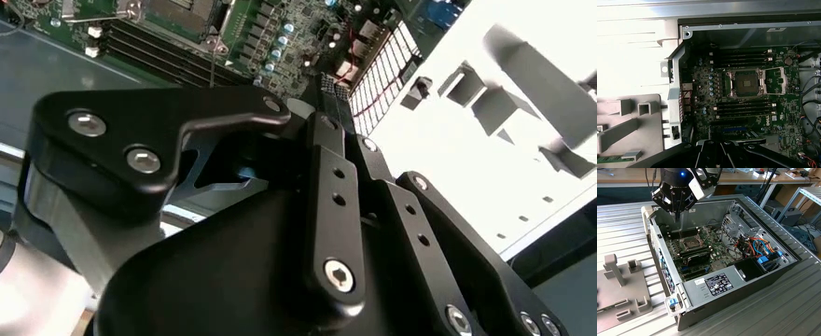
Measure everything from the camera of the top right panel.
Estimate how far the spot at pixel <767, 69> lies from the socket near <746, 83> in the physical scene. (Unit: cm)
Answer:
about 6.9 cm
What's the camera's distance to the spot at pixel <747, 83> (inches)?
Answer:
about 14.1 in
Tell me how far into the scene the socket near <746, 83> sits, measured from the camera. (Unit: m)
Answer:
about 0.357 m
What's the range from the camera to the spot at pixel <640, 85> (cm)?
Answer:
about 37.0 cm
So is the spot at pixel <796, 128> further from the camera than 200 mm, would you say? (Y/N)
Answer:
Y
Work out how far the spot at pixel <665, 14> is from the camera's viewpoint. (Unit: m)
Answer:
about 0.197 m
